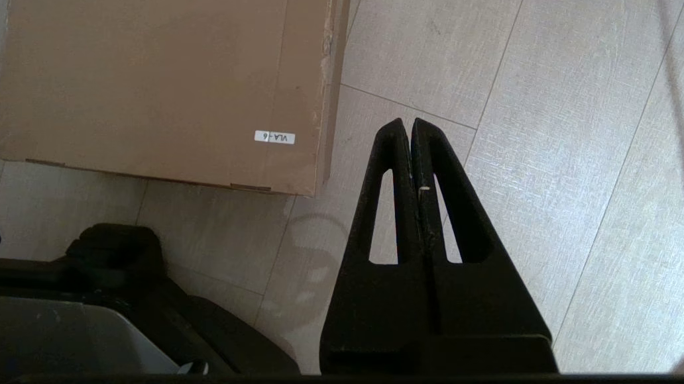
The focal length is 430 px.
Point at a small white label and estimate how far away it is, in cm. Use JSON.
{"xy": [267, 136], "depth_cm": 45.4}
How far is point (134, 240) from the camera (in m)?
0.55
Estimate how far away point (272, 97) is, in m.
0.46
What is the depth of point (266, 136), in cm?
45.4
